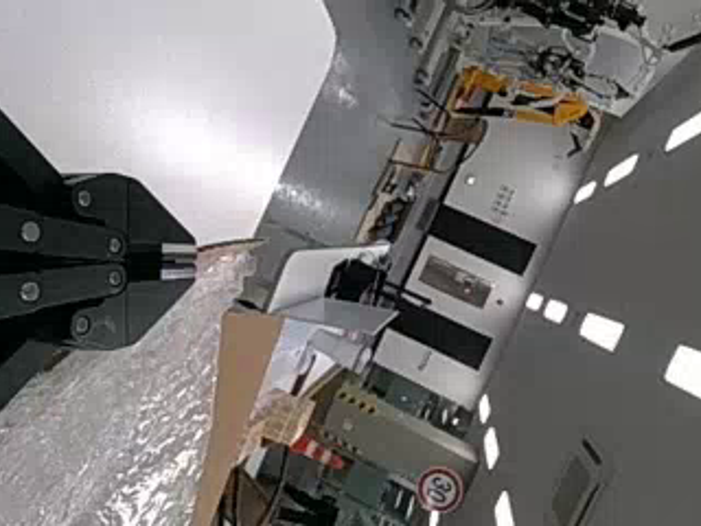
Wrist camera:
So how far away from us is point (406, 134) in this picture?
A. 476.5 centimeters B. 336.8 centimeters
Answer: A.
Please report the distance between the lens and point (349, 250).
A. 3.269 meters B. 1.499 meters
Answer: B.
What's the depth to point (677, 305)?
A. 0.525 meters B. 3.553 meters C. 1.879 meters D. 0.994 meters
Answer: B.
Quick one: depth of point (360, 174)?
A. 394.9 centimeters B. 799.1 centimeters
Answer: A.
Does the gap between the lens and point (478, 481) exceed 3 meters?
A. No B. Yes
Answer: B.
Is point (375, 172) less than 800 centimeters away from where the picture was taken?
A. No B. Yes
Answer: B.
